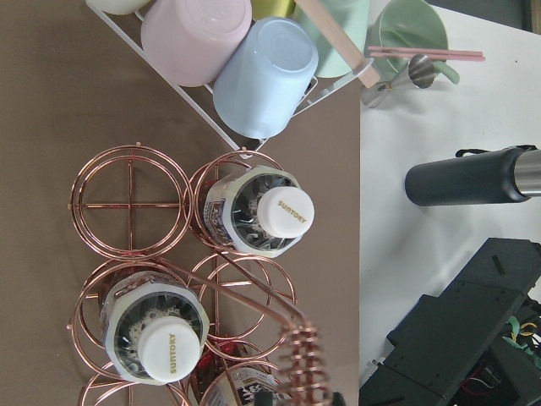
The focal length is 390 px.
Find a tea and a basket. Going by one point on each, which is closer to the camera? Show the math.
Tea: at (286, 211), depth ≈ 23.3 cm
Basket: at (129, 203), depth ≈ 40.1 cm
Compare the depths: 23.3 < 40.1
Closer: tea
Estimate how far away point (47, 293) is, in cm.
37.2
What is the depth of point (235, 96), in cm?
32.3
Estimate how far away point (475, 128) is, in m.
0.715
